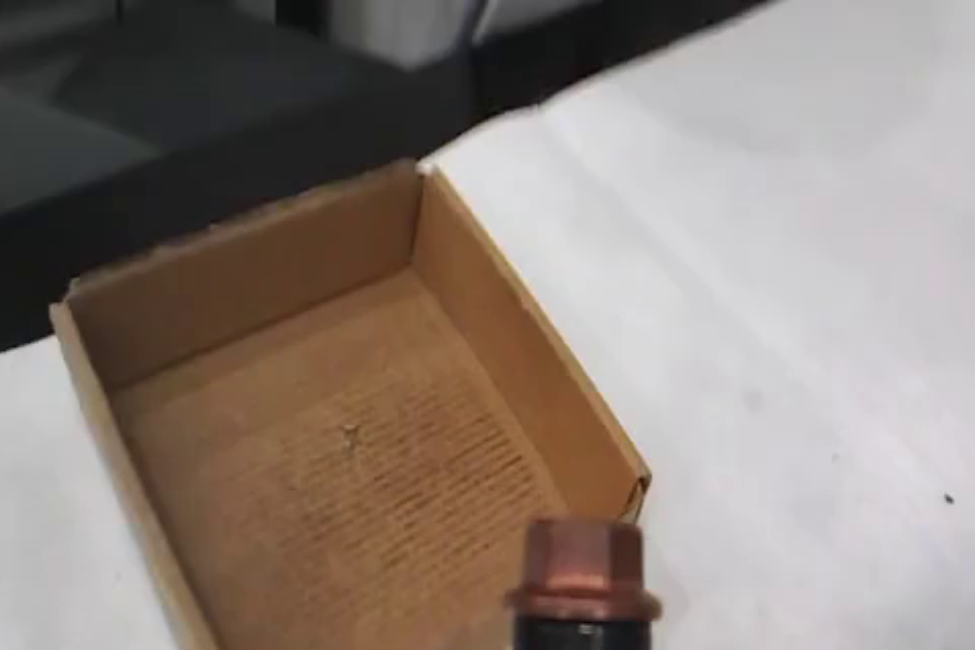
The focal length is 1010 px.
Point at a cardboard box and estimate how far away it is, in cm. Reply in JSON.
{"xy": [326, 469], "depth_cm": 33.0}
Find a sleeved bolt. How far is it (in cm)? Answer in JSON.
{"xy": [583, 583], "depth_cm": 11.2}
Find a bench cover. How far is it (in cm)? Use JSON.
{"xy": [941, 309], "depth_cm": 43.7}
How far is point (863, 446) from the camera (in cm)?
37.7
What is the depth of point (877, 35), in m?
0.58
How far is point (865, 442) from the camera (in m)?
0.38
